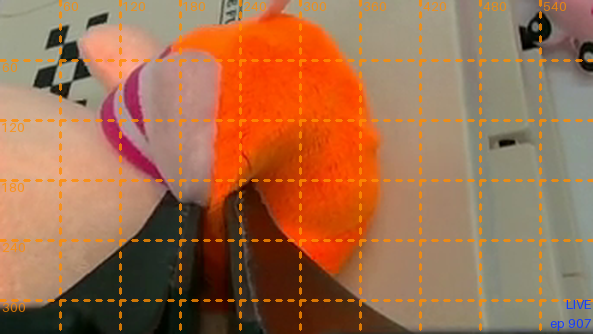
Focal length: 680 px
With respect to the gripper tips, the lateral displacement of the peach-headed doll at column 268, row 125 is 1.1 centimeters to the right.
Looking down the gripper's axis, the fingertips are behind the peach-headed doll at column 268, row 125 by 0.8 centimeters.
